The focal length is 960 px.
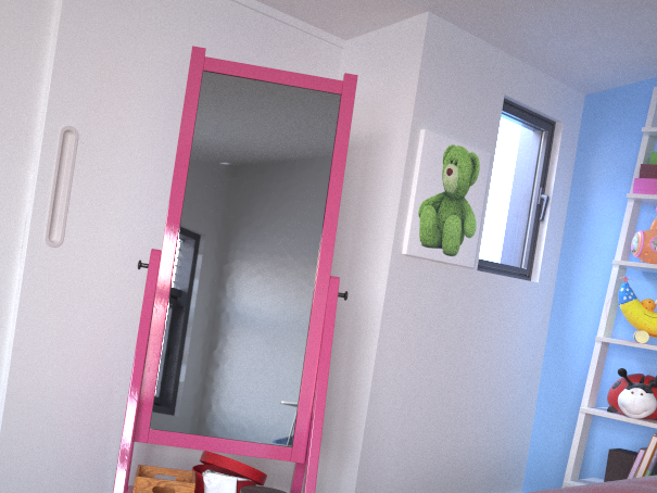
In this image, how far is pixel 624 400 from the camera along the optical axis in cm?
359

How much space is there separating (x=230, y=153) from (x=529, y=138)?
1.73m

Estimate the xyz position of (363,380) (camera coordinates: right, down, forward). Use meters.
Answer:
(0.12, 0.47, 3.35)

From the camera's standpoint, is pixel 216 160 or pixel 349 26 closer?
pixel 216 160

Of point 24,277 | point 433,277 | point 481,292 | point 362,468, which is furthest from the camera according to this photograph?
point 481,292

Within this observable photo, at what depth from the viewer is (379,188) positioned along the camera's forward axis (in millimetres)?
3415

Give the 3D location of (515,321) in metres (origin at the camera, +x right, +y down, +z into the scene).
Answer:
(0.78, 0.32, 4.03)

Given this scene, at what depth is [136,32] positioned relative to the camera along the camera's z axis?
2900 mm

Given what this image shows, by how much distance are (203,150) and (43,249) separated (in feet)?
1.76

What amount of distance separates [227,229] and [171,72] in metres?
0.59

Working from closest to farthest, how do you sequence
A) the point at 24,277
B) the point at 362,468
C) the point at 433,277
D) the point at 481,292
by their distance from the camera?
1. the point at 24,277
2. the point at 362,468
3. the point at 433,277
4. the point at 481,292

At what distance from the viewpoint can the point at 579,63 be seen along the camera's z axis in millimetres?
3909

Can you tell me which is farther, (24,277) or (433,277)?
(433,277)

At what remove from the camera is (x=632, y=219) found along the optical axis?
3918 millimetres

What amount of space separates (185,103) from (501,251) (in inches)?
68.0

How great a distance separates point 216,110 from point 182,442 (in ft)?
3.13

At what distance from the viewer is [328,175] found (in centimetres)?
282

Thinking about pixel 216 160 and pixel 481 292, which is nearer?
pixel 216 160

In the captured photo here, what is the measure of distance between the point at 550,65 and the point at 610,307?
39.2 inches

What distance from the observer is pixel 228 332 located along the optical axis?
8.94 ft

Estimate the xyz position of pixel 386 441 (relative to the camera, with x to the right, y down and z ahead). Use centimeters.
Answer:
(21, 70, 343)

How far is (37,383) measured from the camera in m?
2.74

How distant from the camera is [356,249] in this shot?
11.3ft
